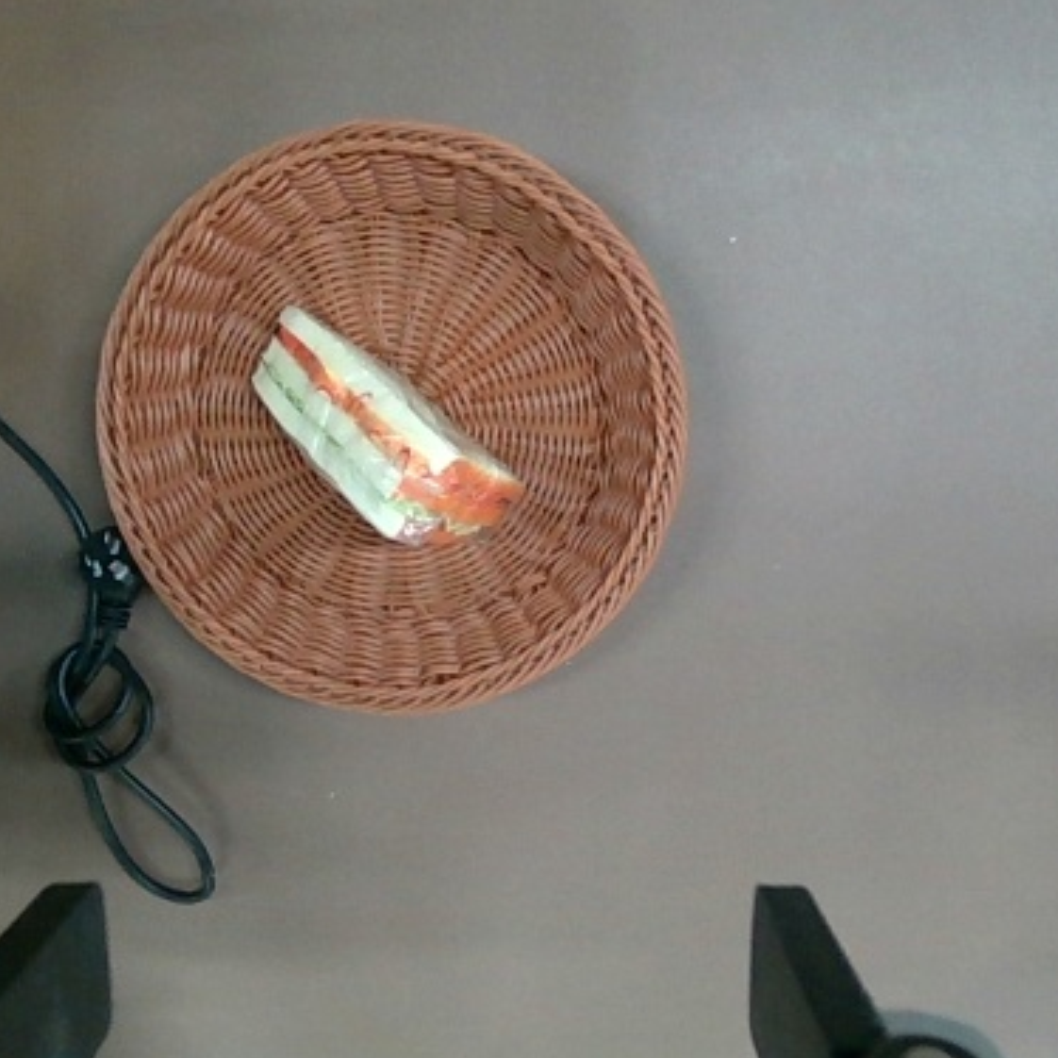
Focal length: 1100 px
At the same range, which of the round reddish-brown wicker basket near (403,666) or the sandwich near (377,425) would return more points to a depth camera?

the round reddish-brown wicker basket

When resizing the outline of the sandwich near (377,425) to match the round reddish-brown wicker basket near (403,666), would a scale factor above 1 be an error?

no

